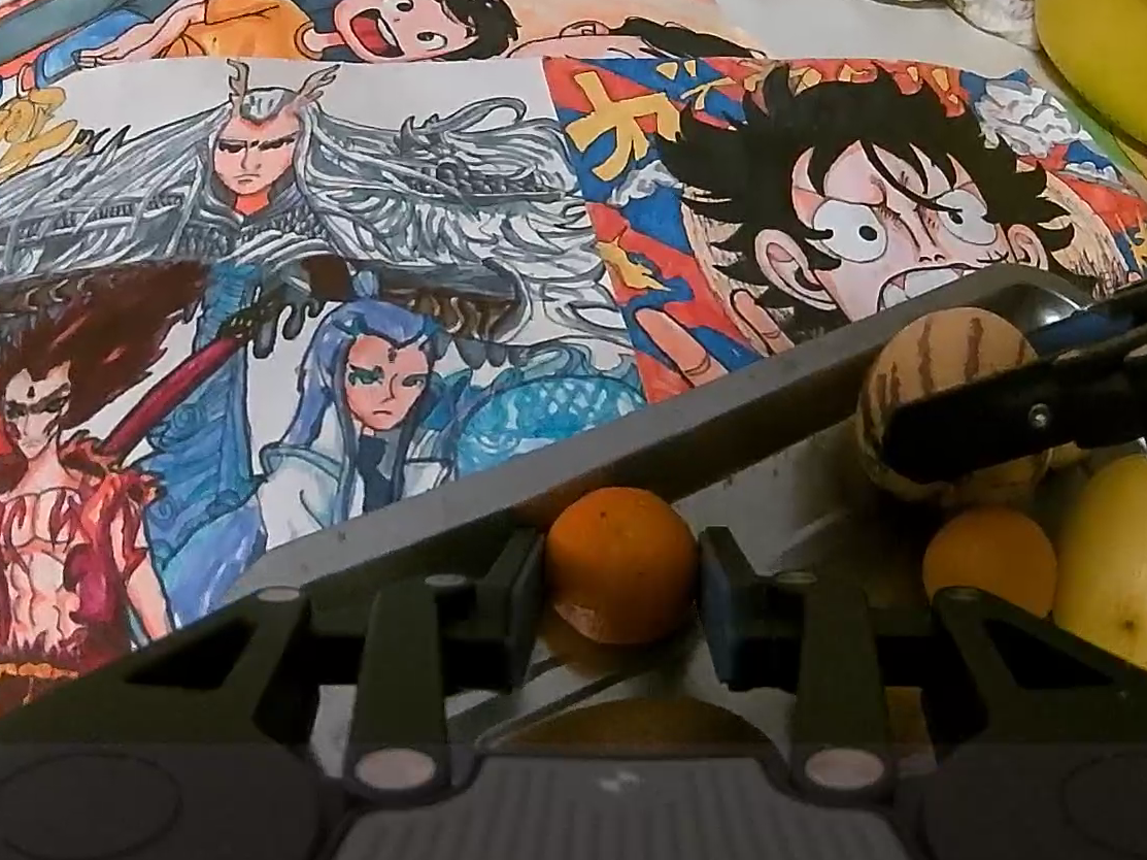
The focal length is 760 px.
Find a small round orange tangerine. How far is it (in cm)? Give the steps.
Location: (621, 560)
Endpoints: (621, 487), (621, 643)
Size in pixels = 643 - 487 = 156 px
Actual size: about 3.2 cm
Distance from the camera = focal length * actual size / size in pixels = 760 * 3.2 / 156 = 15.6 cm
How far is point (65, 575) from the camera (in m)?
0.14
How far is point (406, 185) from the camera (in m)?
0.23
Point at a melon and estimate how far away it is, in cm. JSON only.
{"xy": [953, 346], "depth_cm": 17.6}
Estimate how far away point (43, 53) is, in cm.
23.6
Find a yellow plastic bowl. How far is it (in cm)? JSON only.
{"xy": [1137, 48], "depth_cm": 31.1}
